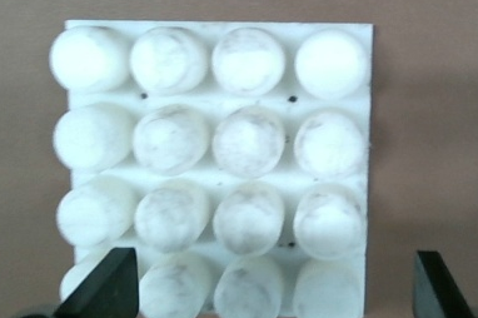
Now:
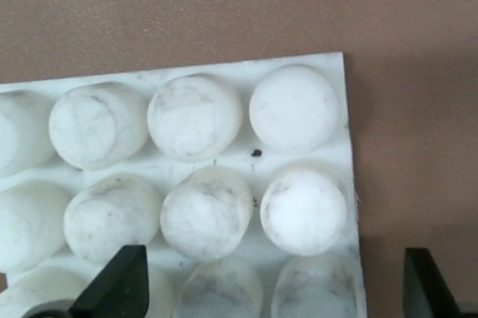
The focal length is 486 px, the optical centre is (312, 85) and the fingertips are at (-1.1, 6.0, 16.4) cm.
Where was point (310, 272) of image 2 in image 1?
[329, 195]
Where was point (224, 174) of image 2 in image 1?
[266, 112]
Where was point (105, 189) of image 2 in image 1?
[171, 112]
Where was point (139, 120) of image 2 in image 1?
[204, 60]
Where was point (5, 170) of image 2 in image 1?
[91, 88]
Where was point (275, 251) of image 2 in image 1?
[301, 178]
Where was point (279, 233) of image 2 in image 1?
[309, 160]
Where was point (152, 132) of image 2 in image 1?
[215, 69]
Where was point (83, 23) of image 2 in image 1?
out of view
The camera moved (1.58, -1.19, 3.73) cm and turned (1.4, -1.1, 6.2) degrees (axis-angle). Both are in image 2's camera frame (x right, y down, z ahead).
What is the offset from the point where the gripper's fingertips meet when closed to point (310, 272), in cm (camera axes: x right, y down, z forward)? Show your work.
Same point in image 1: (329, 195)
Lens distortion: small
Without the rotation = (329, 195) rotated by (-1.4, 1.1, -6.2) degrees = (351, 205)
Parallax in y = 205 − 272 = -67 px
Pixels from centre = 205 − 85 = 120 px
Depth = (focal length × move down − pixels from centre × move ahead) ÷ parallax = (486 × (-1.19) − 120 × 3.73) ÷ (-67) = (-578.34 − 447.6) ÷ (-67) = -1025.94 ÷ (-67) = 15.3 cm
Right of the camera = (x − centre x) × depth ÷ focal length = (310 − 312) × 15.3 ÷ 486 = -0.1 cm
Down from the camera = (y − centre y) × depth ÷ focal length = (272 − 85) × 15.3 ÷ 486 = 5.9 cm
Offset = (right, down, depth) − fingertips = (-0.1, 5.9, 15.3) − (-1.1, 6.0, 16.4) = (1.0, -0.1, -1.1) cm
Between the fingers? yes
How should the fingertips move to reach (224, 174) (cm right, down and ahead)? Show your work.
Same point in image 1: (266, 112)
Lens distortion: small
Without the rotation = (266, 112) rotated by (-1.4, 1.1, -6.2) degrees = (279, 128)
Parallax in x = 279 − 224 = 55 px
Pixels from centre = 279 − 312 = -33 px
Depth = (focal length × move right − pixels from centre × move ahead) ÷ parallax = (486 × 1.58 − (-33) × 3.73) ÷ 55 = (767.88 − (-123.09)) ÷ 55 = 890.97 ÷ 55 = 16.2 cm
Right of the camera = (x − centre x) × depth ÷ focal length = (224 − 312) × 16.2 ÷ 486 = -2.9 cm
Down from the camera = (y − centre y) × depth ÷ focal length = (174 − 85) × 16.2 ÷ 486 = 3.0 cm
Offset = (right, down, depth) − fingertips = (-2.9, 3.0, 16.2) − (-1.1, 6.0, 16.4) = (-1.8, -3.0, -0.2) cm
Between the fingers? no
